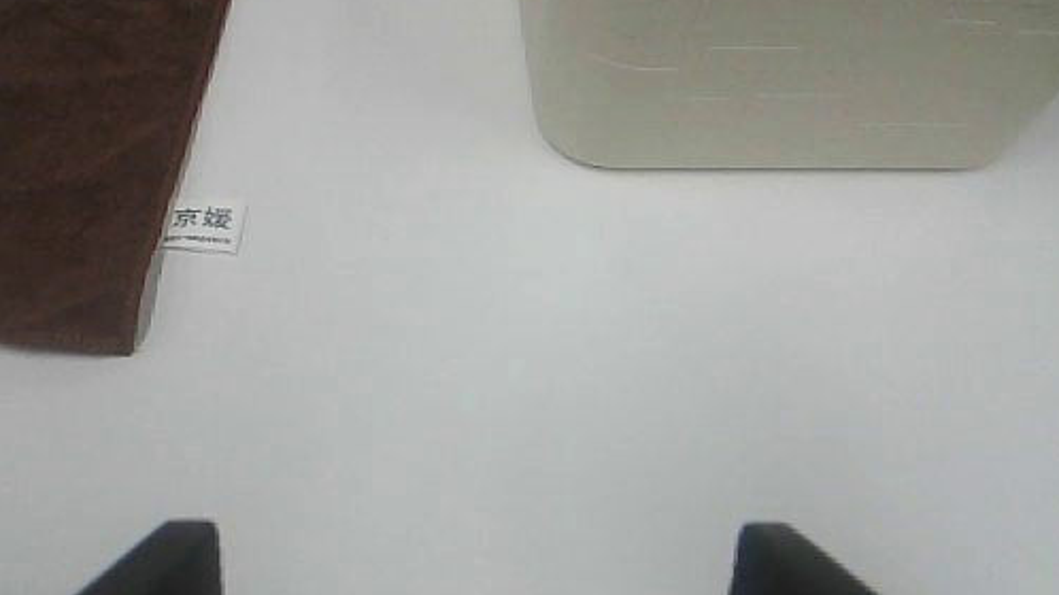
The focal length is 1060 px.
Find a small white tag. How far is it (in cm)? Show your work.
Pixel: (203, 226)
Edges: (168, 222), (242, 228)
Apparent span = √((242 − 168)² + (228 − 222)²) = 74 px
Actual span ≈ 3.0 cm
Distance from the camera = focal length × actual span ÷ apparent span = 1060 × 3.0 ÷ 74 = 43.0 cm
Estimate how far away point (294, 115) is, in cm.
47.7
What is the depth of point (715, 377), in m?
0.435
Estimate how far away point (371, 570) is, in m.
0.378
